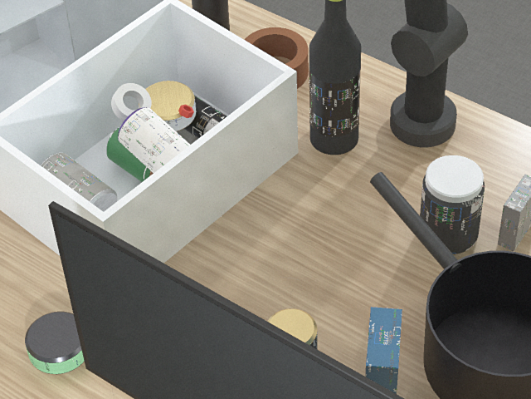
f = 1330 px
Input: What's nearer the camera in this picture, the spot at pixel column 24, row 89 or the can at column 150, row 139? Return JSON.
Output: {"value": "can at column 150, row 139"}
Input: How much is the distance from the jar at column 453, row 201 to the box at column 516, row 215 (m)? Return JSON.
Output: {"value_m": 0.10}
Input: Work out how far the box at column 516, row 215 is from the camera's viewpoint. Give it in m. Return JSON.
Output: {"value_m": 1.85}
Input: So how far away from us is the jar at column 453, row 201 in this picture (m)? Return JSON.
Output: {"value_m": 1.82}
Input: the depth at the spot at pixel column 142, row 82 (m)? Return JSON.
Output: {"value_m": 2.08}
